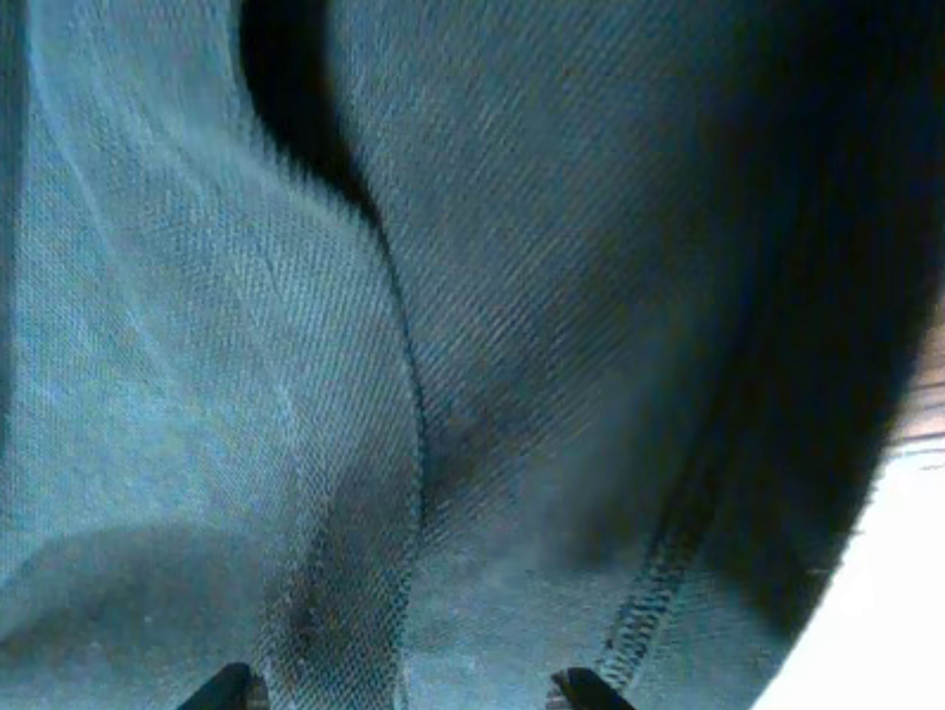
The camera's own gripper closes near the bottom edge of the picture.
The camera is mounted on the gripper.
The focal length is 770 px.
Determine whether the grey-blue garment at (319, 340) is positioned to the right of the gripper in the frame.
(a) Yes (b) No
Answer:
b
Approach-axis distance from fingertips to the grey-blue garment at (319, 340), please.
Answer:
17 millimetres
